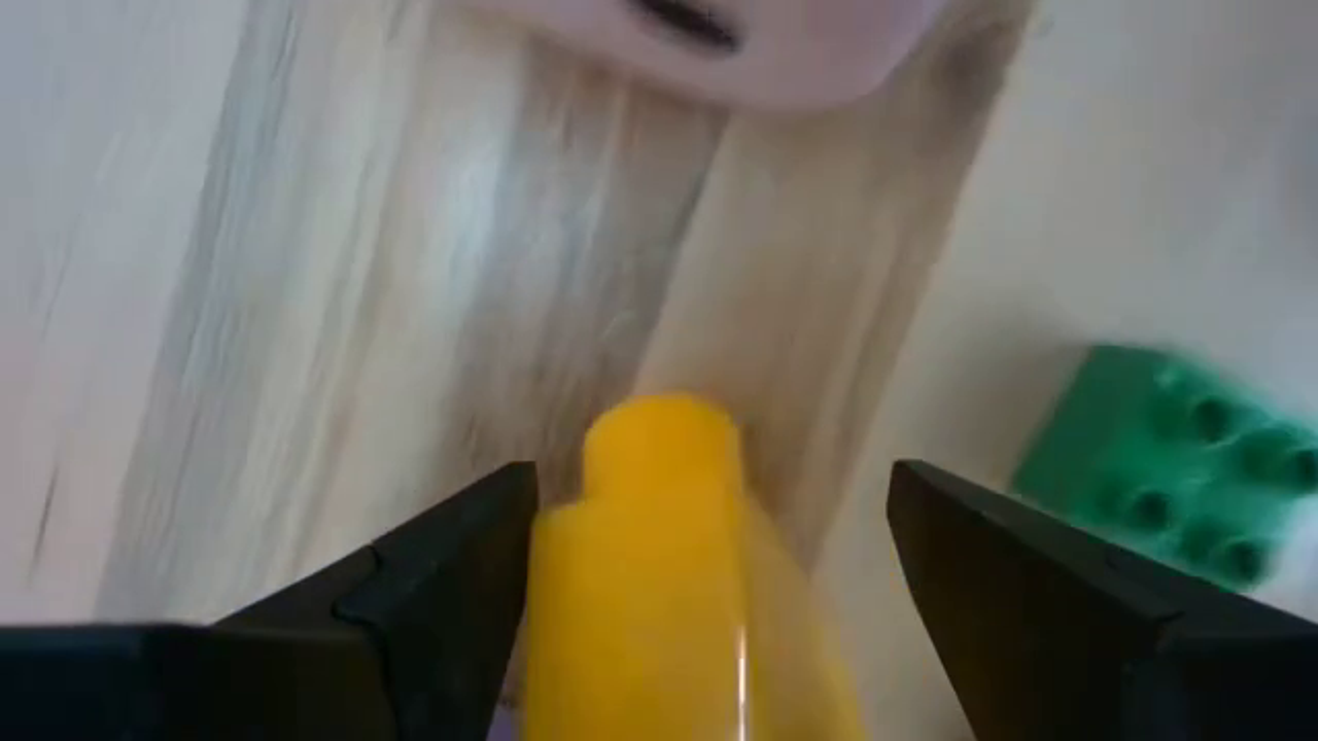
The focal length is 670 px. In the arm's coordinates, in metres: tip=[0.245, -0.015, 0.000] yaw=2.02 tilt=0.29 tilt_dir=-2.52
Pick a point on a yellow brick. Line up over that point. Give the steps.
Yellow brick: at (660, 587)
Spot straight below the gripper: (724, 492)
Offset right in the image ≈ -0.009 m
Offset up in the image ≈ -0.008 m
Image right, in the arm's axes = (cos(yaw), sin(yaw)) = (cos(2.02), sin(2.02)) = (-0.434, 0.901)
Image up, in the arm's axes = (-sin(yaw), cos(yaw)) = (-0.901, -0.434)
Move = offset right · image right + offset up · image up = -0.009 · (-0.434, 0.901) + (-0.008) · (-0.901, -0.434) = (0.011, -0.005) m
New position = tip + move = (0.245, -0.015) + (0.011, -0.005) = (0.256, -0.020) m
Distance to move = √(0.011² + (-0.005)²) = 0.012 m
Lined up to begin with (within 0.02 m)? 0.012 < 0.02, so yes
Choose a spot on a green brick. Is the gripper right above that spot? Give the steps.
Green brick: at (1183, 453)
Spot straight below the gripper: (724, 492)
Offset right in the image ≈ 0.069 m
Offset up in the image ≈ 0.008 m
Image right, in the arm's axes = (cos(yaw), sin(yaw)) = (cos(2.02), sin(2.02)) = (-0.434, 0.901)
Image up, in the arm's axes = (-sin(yaw), cos(yaw)) = (-0.901, -0.434)
Move = offset right · image right + offset up · image up = 0.069 · (-0.434, 0.901) + 0.008 · (-0.901, -0.434) = (-0.037, 0.059) m
New position = tip + move = (0.245, -0.015) + (-0.037, 0.059) = (0.208, 0.044) m
Distance to move = √((-0.037)² + 0.059²) = 0.070 m
Lined up (within 0.02 m)? 0.070 ≥ 0.02, so no
